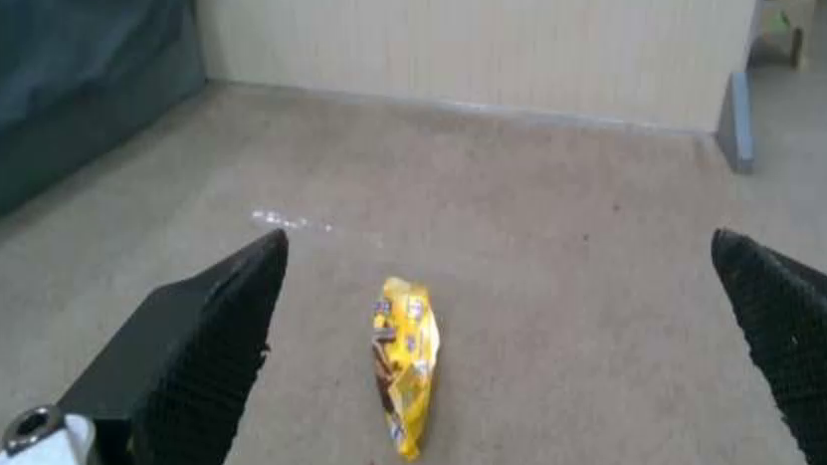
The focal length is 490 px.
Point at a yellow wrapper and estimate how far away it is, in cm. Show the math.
Location: (404, 323)
Opposite edges: (374, 368), (434, 368)
Size in the image = 434 - 374 = 60 px
Actual size: about 6.8 cm
Distance from the camera = focal length * actual size / size in the image = 490 * 6.8 / 60 = 55.5 cm
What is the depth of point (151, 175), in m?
0.91
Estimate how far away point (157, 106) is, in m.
1.08
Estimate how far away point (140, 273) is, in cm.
70.7
